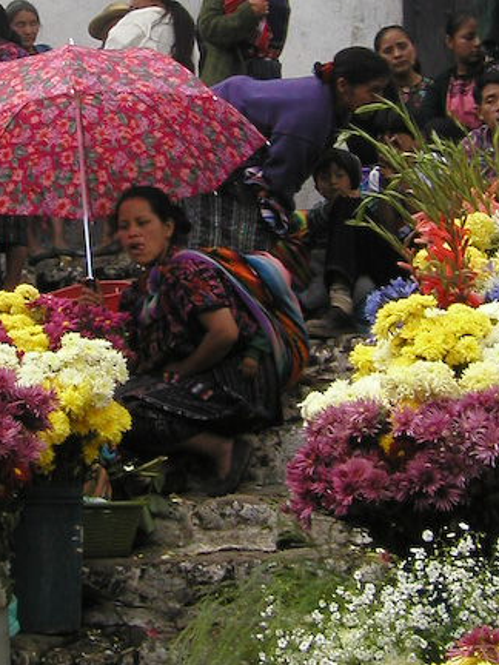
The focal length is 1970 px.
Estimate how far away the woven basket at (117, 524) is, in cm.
623.4
